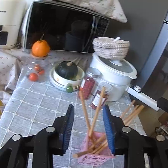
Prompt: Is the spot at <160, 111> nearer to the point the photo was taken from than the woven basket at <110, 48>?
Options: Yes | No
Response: No

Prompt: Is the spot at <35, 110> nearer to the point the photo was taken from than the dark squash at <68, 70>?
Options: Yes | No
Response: Yes

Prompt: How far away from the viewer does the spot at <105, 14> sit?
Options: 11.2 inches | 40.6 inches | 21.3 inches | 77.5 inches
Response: 21.3 inches

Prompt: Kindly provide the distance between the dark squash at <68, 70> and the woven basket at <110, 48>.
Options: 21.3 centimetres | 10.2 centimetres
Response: 21.3 centimetres

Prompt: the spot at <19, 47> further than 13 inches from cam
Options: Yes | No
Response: Yes

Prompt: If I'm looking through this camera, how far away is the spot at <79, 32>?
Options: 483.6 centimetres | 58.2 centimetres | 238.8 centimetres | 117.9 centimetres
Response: 58.2 centimetres

